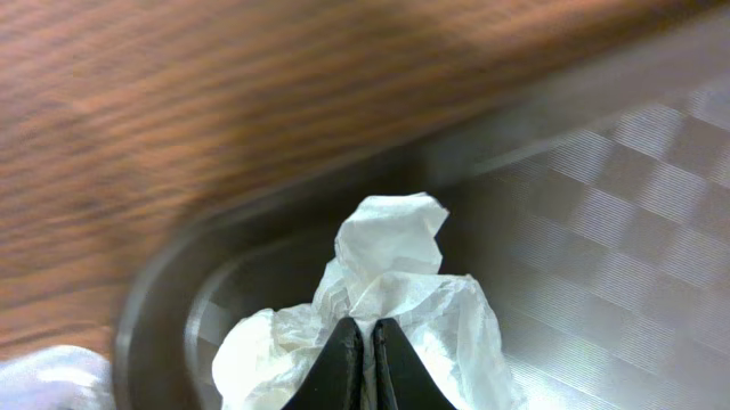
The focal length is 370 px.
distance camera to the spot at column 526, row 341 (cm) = 10
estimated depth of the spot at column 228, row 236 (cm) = 11
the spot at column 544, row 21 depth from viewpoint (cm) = 10
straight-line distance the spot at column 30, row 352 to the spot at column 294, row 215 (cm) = 10
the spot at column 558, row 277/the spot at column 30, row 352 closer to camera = spot at column 558, row 277
